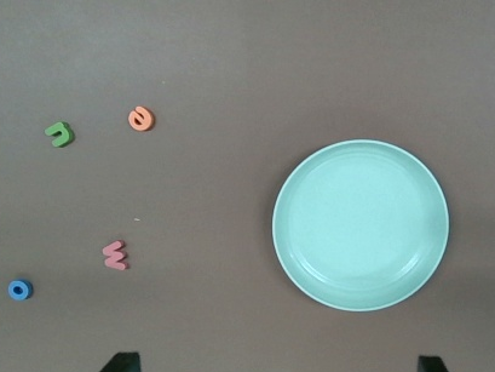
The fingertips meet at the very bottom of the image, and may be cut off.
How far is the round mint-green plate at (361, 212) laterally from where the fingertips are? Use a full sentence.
The left/right gap between the gripper fingers and the round mint-green plate measures 6.9 centimetres right.

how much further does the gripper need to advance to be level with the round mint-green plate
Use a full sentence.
Along the tool axis, the round mint-green plate sits beyond the tool tip by 38.2 centimetres.

